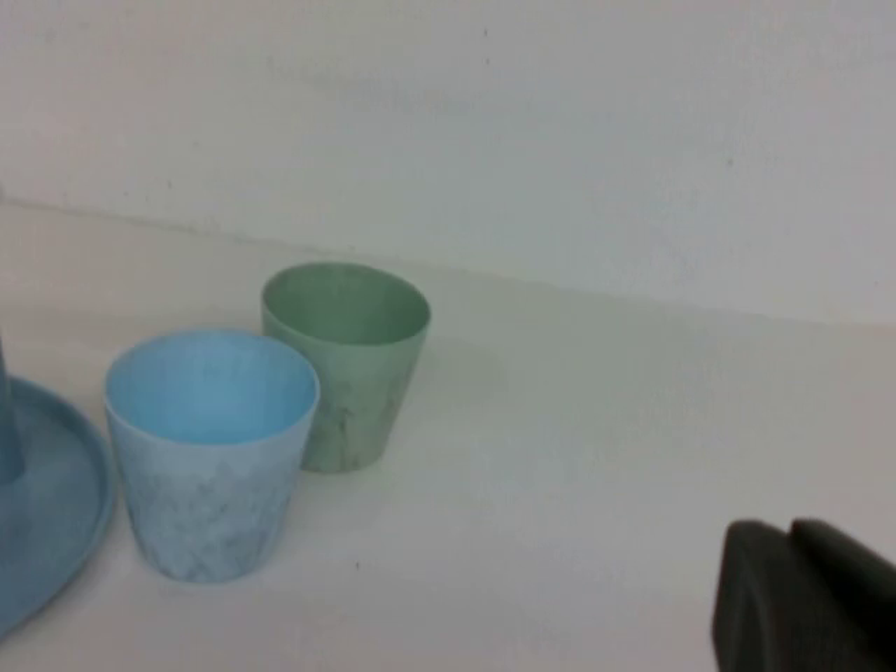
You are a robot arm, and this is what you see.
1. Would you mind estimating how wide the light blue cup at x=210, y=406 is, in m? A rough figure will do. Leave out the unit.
0.06
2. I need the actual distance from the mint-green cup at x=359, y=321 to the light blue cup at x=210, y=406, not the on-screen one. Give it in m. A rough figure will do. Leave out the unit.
0.11
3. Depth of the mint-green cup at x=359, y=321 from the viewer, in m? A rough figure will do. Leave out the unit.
0.43
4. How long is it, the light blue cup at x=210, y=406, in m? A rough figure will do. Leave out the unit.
0.10
